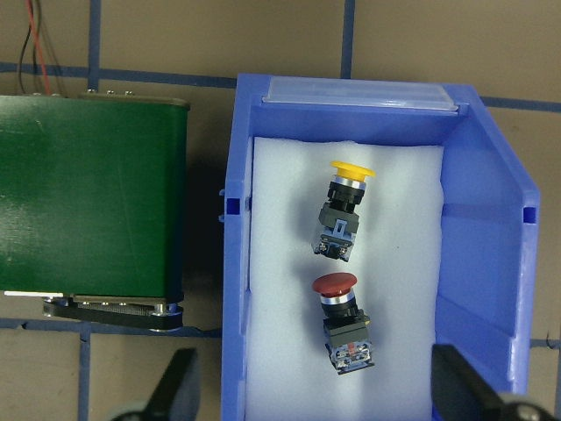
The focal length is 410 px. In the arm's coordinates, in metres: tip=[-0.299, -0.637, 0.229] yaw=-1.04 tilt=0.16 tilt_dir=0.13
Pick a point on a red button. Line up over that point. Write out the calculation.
Red button: at (337, 284)
Going straight down, the gripper lands at: (282, 283)
Offset right in the picture ≈ 0.045 m
Offset up in the picture ≈ 0.001 m
Picture right, in the arm's axes = (cos(yaw), sin(yaw)) = (cos(-1.04), sin(-1.04)) = (0.506, -0.862)
Picture up, in the arm's axes = (-sin(yaw), cos(yaw)) = (0.862, 0.506)
Move = offset right · picture right + offset up · picture up = 0.045 · (0.506, -0.862) + 0.001 · (0.862, 0.506) = (0.024, -0.038) m
Target = tip + move = (-0.299, -0.637) + (0.024, -0.038) = (-0.275, -0.675) m
Length of the move = √(0.024² + (-0.038)²) = 0.045 m
Lined up before moving (within 0.02 m)? 0.045 ≥ 0.02, so no
